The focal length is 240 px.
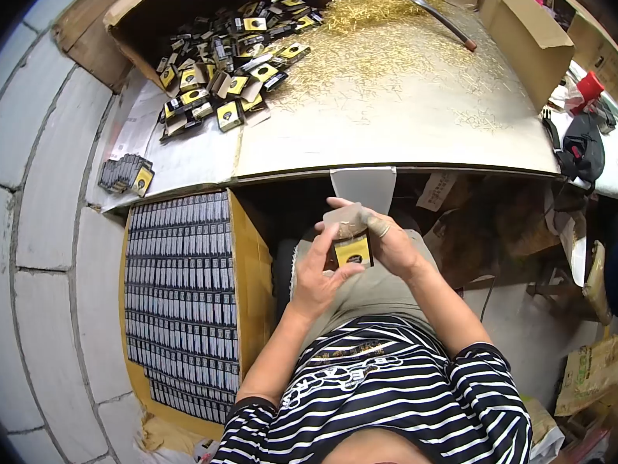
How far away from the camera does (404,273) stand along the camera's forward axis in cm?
32.1

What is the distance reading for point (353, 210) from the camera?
1.023 feet

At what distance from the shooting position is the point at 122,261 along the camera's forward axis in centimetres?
51.5

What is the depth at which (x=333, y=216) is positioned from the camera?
31.0 cm

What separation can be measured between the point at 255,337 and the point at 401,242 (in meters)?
0.367

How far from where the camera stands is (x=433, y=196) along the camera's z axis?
0.767 metres

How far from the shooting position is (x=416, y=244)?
1.766ft

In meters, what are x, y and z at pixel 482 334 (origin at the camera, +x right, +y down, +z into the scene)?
(0.277, 0.163, 0.283)

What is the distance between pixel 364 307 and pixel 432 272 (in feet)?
0.685

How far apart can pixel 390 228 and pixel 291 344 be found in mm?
226

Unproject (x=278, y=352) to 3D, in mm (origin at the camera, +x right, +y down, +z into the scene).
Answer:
(-49, 188, 339)

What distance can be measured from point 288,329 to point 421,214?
0.692 m

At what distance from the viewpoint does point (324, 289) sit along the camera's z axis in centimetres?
31.6

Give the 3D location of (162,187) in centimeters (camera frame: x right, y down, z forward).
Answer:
(-35.4, -10.9, 49.3)

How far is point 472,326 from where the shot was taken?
289 millimetres

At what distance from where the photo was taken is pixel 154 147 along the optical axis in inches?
20.82

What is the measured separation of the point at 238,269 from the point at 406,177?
0.751 metres

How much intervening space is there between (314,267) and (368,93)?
37.4 centimetres
